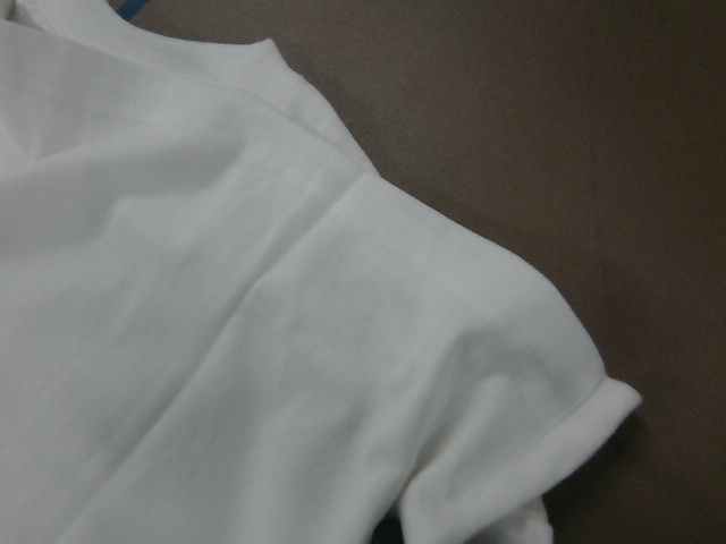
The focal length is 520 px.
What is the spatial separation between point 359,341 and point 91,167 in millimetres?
131

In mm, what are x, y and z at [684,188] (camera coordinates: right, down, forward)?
(102, -26, 167)

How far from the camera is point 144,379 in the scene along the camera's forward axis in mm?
183

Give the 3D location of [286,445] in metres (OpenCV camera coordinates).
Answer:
(-0.025, 0.056, 0.168)

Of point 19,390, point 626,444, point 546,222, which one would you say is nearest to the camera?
point 626,444

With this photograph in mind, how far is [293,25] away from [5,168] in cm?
13.8

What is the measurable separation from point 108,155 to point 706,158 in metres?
0.22

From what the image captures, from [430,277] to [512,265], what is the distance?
0.03 m

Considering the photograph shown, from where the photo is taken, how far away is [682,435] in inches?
5.87

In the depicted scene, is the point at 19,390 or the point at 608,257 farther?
the point at 19,390

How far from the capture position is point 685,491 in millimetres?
145

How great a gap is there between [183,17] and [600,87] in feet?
0.59

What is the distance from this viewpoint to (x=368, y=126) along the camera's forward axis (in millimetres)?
199

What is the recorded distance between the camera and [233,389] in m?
0.17

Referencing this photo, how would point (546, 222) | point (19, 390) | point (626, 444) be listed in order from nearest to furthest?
point (626, 444) → point (546, 222) → point (19, 390)

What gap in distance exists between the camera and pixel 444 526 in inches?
5.95

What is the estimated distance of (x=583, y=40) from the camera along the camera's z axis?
18.9 cm

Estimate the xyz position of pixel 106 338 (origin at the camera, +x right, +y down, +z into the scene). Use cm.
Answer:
(-9.4, 2.5, 19.1)

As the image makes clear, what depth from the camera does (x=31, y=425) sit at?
0.622 ft

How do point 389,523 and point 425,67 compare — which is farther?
point 425,67

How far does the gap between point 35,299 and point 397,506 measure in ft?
0.51

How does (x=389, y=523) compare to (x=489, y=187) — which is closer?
(x=389, y=523)

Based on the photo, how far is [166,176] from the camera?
0.20 metres
